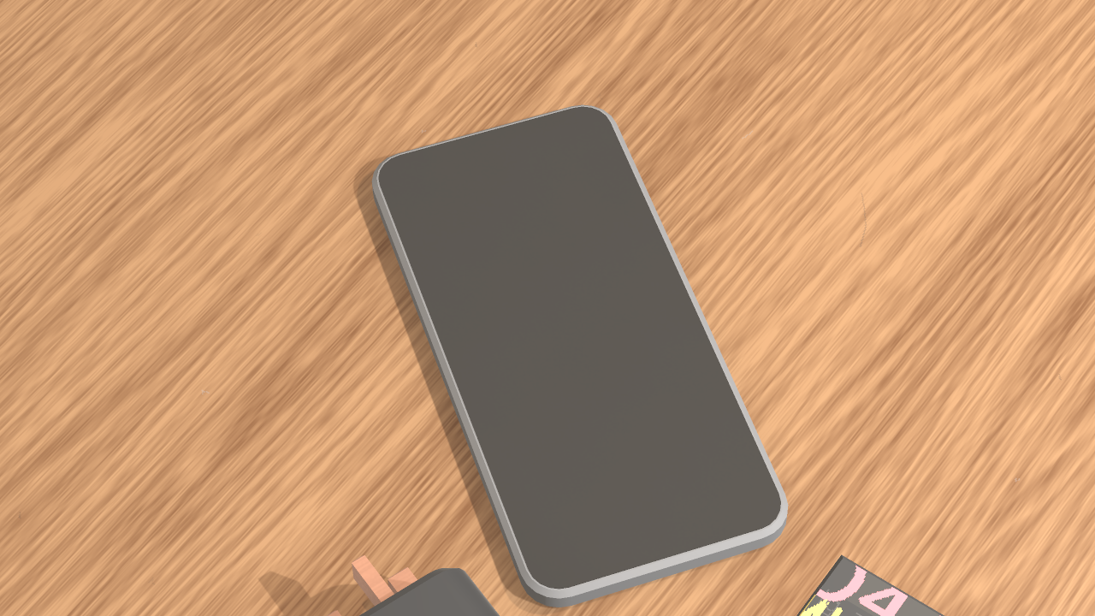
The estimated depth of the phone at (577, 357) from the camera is 75.6 centimetres.
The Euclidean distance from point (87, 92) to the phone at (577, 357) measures 17.8 centimetres.
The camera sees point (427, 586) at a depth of 68.5 centimetres.
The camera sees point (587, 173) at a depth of 79.2 centimetres.
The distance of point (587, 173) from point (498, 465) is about 10.2 centimetres.
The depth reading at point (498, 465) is 73.6 centimetres.
